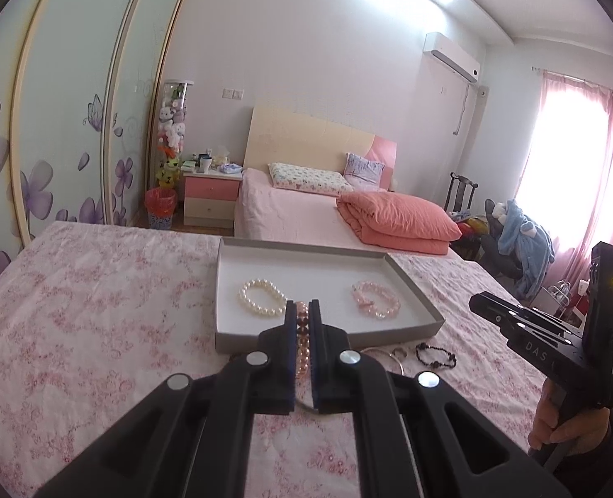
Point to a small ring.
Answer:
[399,353]

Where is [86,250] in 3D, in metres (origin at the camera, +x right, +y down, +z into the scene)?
(-0.375, 0.003, 0.315)

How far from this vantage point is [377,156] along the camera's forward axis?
234.7cm

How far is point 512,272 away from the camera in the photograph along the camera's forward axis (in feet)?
5.185

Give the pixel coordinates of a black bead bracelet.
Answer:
(436,355)

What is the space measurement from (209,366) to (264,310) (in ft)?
0.354

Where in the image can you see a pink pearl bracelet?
(302, 348)

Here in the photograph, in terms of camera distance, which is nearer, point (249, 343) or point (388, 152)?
point (249, 343)

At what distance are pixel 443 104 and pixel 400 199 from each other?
1918 millimetres

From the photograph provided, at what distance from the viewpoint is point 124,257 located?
0.336 meters

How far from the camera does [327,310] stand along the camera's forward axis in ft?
1.183

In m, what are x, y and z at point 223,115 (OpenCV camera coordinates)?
(-0.705, -1.139, 1.890)

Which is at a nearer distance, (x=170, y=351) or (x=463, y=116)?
(x=170, y=351)

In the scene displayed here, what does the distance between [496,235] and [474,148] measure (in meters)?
1.457

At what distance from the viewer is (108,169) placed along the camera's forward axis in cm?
109.6

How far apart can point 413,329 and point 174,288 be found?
1.098 ft

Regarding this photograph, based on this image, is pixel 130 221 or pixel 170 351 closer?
pixel 170 351

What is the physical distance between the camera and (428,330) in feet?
1.100

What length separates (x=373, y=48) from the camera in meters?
1.850

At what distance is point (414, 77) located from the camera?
6.834 feet
